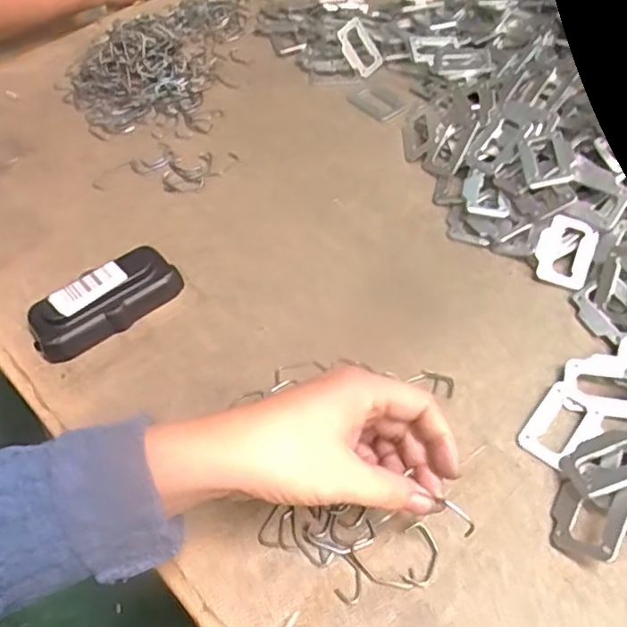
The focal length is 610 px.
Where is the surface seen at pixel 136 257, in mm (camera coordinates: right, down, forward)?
(-131, -41, 452)

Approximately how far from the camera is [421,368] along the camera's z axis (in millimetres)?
411

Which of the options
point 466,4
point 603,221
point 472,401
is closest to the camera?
point 472,401

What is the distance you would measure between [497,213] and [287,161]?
0.624ft

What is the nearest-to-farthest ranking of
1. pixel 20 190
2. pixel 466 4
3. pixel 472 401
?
pixel 472 401
pixel 20 190
pixel 466 4

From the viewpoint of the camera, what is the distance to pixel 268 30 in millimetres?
693

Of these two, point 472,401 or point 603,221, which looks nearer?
point 472,401

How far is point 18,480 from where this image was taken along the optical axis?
27.2 cm

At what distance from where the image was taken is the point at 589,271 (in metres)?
0.45

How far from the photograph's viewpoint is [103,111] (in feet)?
1.99

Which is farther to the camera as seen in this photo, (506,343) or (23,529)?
(506,343)

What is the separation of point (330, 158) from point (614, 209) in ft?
0.78

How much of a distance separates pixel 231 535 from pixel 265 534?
0.066 feet

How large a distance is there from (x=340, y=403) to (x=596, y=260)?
261 millimetres

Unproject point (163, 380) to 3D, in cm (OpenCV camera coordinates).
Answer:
(-10.1, 4.5, 41.1)

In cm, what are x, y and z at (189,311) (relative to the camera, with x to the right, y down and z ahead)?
(-9.2, -0.2, 45.2)

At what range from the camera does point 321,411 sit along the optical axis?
0.960 ft

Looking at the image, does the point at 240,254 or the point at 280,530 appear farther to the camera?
the point at 240,254

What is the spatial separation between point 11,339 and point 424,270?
1.013 feet

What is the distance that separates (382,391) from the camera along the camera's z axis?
299mm

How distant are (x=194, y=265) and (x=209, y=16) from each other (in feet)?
1.29

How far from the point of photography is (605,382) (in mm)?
397

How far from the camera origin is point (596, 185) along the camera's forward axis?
1.505 ft
